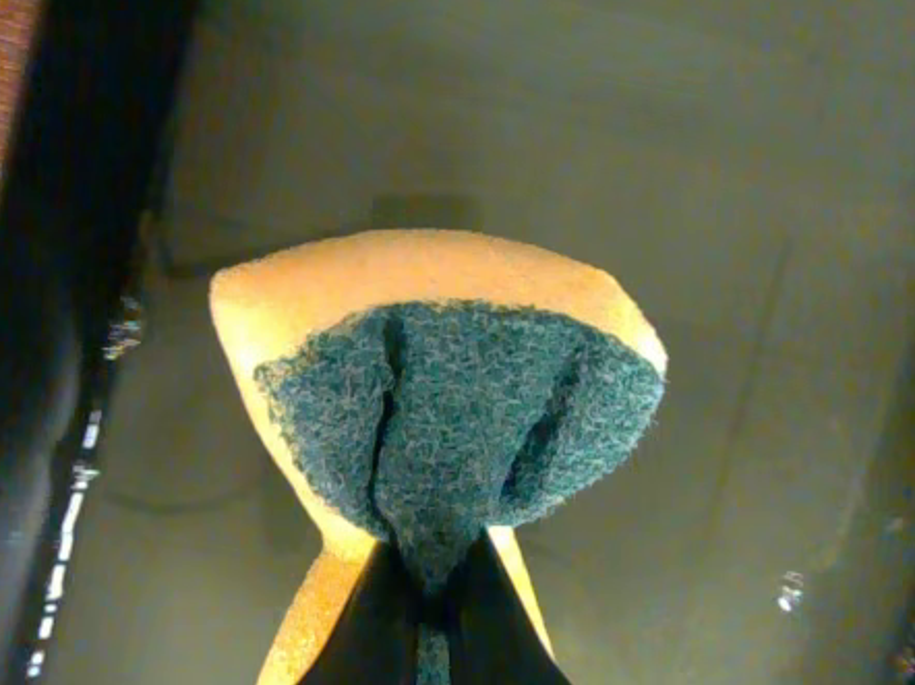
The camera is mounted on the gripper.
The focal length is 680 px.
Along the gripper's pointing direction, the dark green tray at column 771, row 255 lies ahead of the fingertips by 5.6 cm.
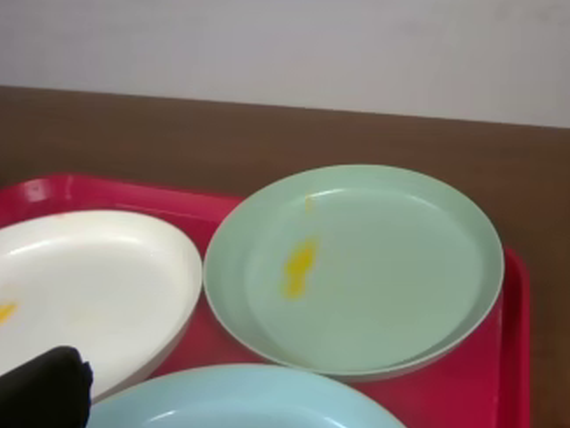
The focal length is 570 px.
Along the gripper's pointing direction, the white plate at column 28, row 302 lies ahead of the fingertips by 21.6 cm.
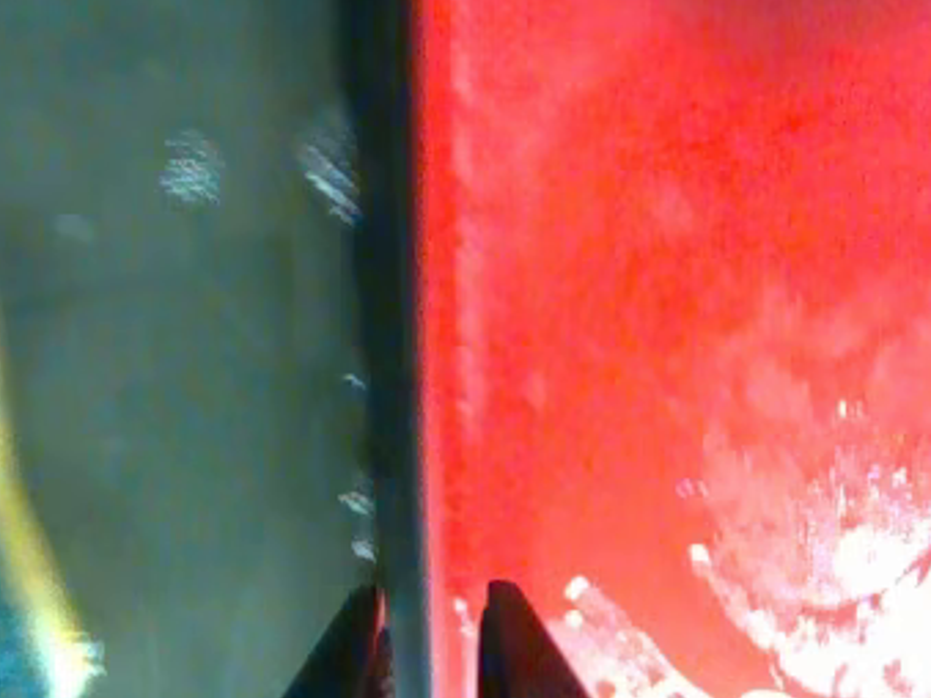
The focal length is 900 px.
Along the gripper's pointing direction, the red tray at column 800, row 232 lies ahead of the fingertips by 15.7 cm.
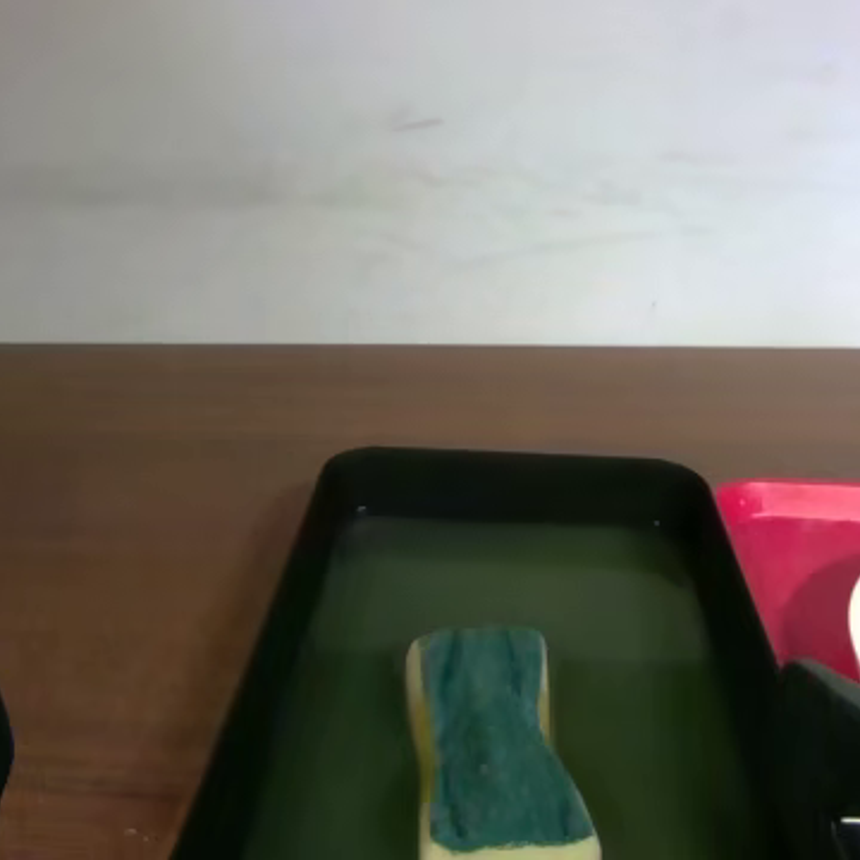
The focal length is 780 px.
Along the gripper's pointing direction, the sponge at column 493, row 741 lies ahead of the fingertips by 11.5 cm.
